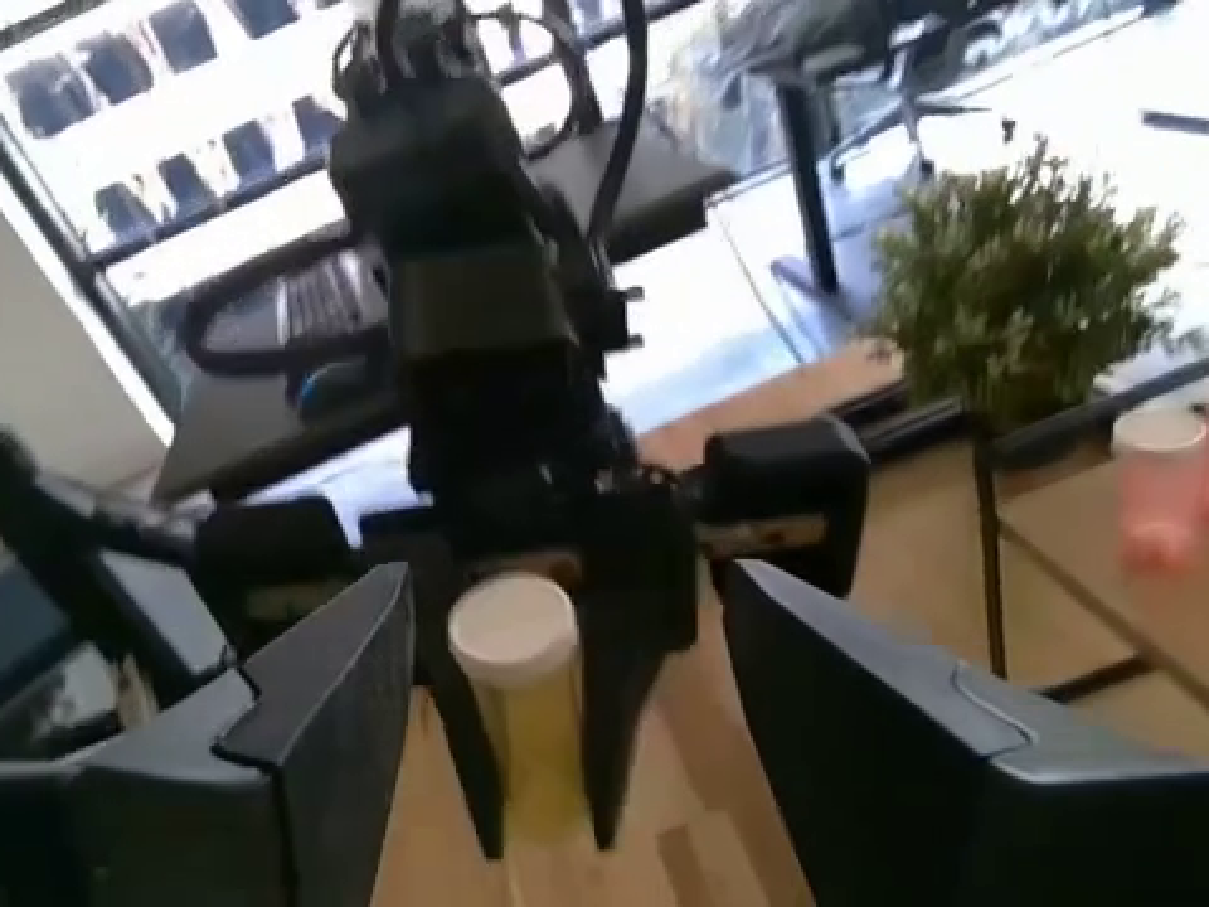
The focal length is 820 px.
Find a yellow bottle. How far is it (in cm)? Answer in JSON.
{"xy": [515, 618], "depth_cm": 17.7}
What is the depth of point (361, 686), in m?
0.078
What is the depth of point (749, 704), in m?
0.097
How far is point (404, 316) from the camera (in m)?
0.229
